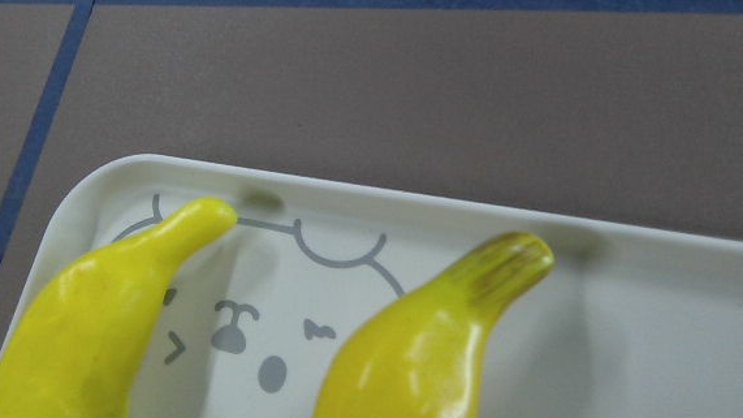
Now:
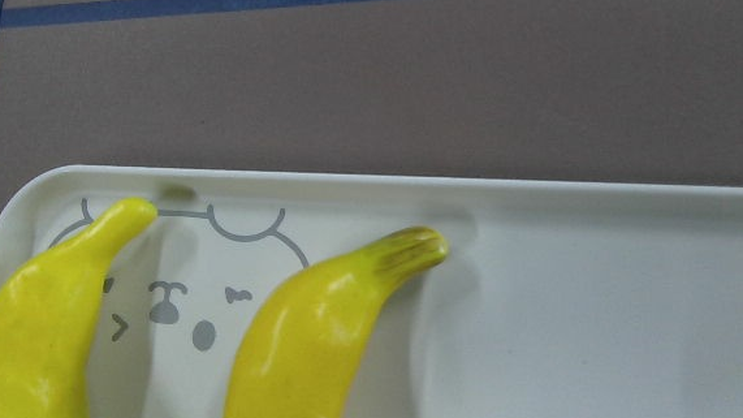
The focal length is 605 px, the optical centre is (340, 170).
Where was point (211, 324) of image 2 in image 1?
[282, 362]
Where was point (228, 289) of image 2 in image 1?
[307, 322]
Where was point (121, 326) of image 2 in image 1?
[177, 347]
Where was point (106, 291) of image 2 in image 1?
[166, 303]
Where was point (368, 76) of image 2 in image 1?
[501, 93]
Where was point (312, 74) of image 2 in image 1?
[433, 86]
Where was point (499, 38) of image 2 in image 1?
[666, 66]
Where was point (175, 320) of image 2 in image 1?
[240, 350]
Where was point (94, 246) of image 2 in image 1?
[162, 248]
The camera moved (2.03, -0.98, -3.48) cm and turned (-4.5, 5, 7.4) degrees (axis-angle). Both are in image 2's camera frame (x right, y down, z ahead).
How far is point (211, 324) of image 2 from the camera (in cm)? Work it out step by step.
Match in image 1: (282, 362)
Lens distortion: small
Corrected for the turn = (282, 362) rotated by (4.5, -5, -7.4) degrees = (252, 322)
Shift in x = 252 - 211 = 41 px
Pixels from centre = 252 - 340 = -88 px
Depth = (focal length * move right - pixels from centre * move ahead) / shift = (605 * 2.03 - (-88) * (-3.48)) / 41 = (1228.15 - 306.24) / 41 = 921.91 / 41 = 22.5 cm
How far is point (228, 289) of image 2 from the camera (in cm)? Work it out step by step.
Match in image 1: (307, 322)
Lens distortion: small
Corrected for the turn = (307, 322) rotated by (4.5, -5, -7.4) degrees = (271, 280)
Shift in x = 271 - 228 = 43 px
Pixels from centre = 271 - 340 = -69 px
Depth = (focal length * move right - pixels from centre * move ahead) / shift = (605 * 2.03 - (-69) * (-3.48)) / 43 = (1228.15 - 240.12) / 43 = 988.03 / 43 = 23.0 cm
